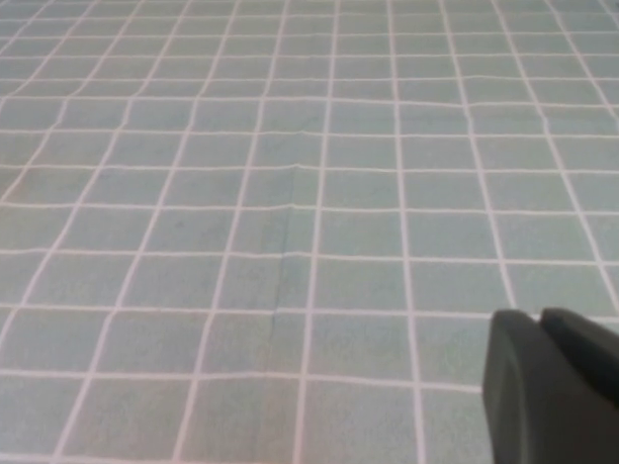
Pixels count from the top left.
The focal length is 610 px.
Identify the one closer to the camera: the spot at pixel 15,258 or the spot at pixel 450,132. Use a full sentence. For the spot at pixel 15,258 versus the spot at pixel 450,132, closer to the camera is the spot at pixel 15,258.
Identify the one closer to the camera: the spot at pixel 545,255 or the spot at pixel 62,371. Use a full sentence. For the spot at pixel 545,255 versus the spot at pixel 62,371, closer to the camera is the spot at pixel 62,371.
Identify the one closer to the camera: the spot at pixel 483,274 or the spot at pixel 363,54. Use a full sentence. For the spot at pixel 483,274 versus the spot at pixel 363,54, closer to the camera is the spot at pixel 483,274.
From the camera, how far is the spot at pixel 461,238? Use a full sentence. The spot at pixel 461,238 sits 14.5 inches from the camera.
